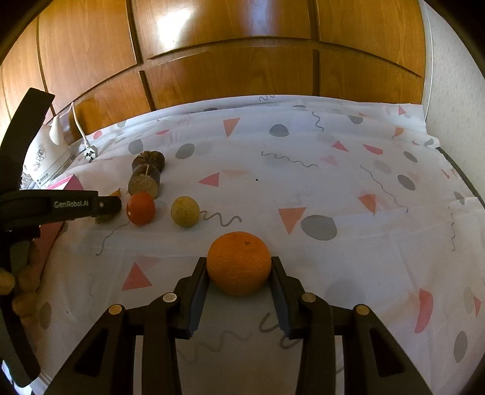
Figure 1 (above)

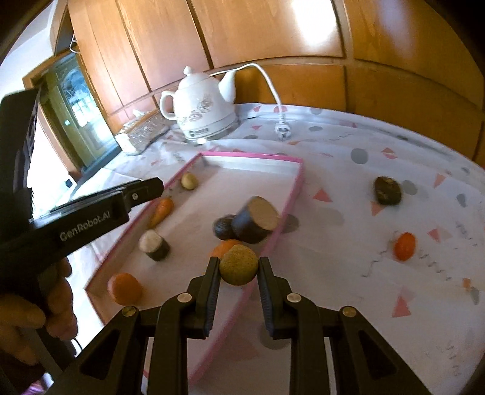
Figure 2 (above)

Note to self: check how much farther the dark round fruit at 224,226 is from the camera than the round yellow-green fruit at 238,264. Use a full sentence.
The depth gap between the round yellow-green fruit at 238,264 and the farther dark round fruit at 224,226 is 7.6 cm.
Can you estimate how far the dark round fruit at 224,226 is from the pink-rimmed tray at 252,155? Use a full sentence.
Going straight from the pink-rimmed tray at 252,155 to the dark round fruit at 224,226 covers 13.9 cm.
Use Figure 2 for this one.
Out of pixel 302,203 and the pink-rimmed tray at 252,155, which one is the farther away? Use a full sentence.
Between pixel 302,203 and the pink-rimmed tray at 252,155, the greater distance from the camera belongs to the pink-rimmed tray at 252,155.
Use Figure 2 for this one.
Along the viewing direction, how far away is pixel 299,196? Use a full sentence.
As far as I can tell, pixel 299,196 is 23.0 cm from the camera.
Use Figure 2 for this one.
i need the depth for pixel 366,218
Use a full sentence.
The depth of pixel 366,218 is 18.6 cm.
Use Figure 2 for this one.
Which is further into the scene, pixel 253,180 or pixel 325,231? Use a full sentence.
Looking at pixel 253,180 and pixel 325,231, the one further back is pixel 253,180.
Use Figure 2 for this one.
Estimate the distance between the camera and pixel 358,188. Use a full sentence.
The range from the camera to pixel 358,188 is 21.8 cm.
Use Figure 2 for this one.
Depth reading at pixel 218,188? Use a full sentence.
The depth of pixel 218,188 is 27.8 cm.
